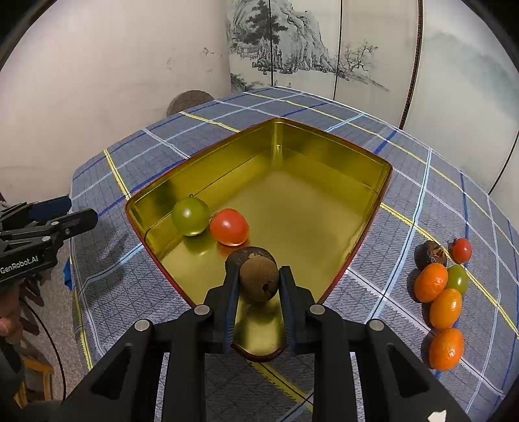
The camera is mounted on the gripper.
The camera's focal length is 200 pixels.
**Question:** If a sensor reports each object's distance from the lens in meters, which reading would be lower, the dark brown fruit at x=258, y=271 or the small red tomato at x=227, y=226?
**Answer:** The dark brown fruit.

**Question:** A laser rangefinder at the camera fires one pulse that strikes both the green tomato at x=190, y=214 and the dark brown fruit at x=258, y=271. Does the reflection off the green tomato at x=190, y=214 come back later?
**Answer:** Yes.

